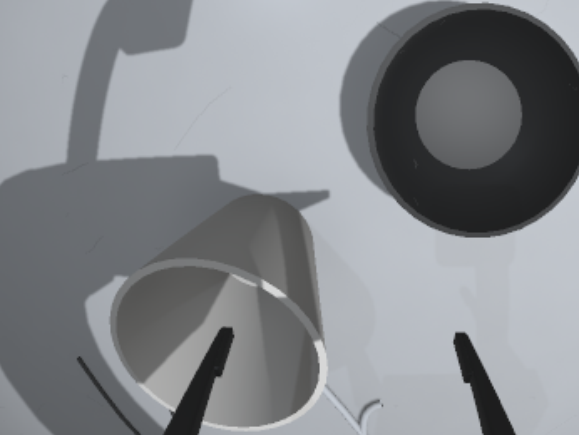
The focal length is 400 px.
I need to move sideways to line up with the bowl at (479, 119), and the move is 71 millimetres to the right.
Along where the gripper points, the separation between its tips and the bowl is 123 millimetres.
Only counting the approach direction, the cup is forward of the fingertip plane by 87 millimetres.
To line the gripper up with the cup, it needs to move 78 millimetres to the left.
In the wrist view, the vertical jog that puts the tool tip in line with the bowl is 36 millimetres up.
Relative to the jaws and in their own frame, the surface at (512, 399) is 140 millimetres to the right, 186 millimetres down and 111 millimetres forward.
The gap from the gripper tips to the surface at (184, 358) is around 110 millimetres.
